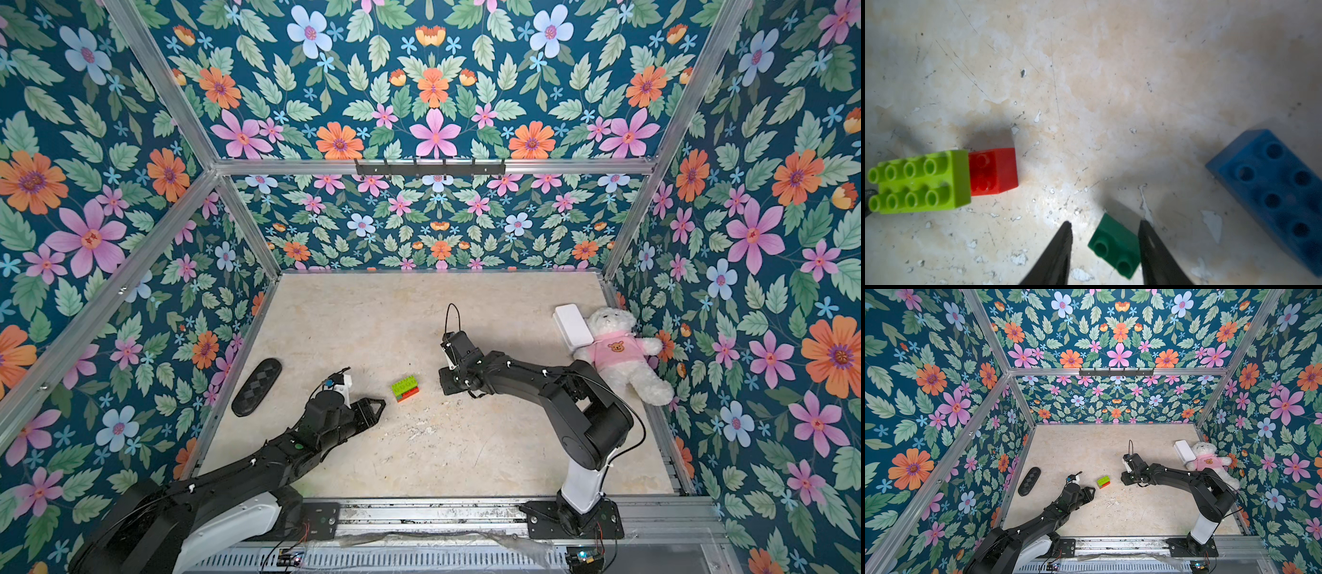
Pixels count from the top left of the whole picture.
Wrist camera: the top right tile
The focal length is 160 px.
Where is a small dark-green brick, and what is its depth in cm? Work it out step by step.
Pixel: (1114, 249)
Edge pixels: (1106, 261), (1129, 230)
Apparent span = sqrt((1129 - 1106)^2 + (261 - 230)^2) = 39 px
Real span ≈ 2.4 cm
Depth = focal length * real span / apparent span = 160 * 2.4 / 39 = 9.8 cm
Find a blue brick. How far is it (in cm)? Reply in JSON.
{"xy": [1272, 187], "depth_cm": 8.0}
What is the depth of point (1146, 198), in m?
0.111
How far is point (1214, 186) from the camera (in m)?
0.102
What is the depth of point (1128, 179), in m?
0.114
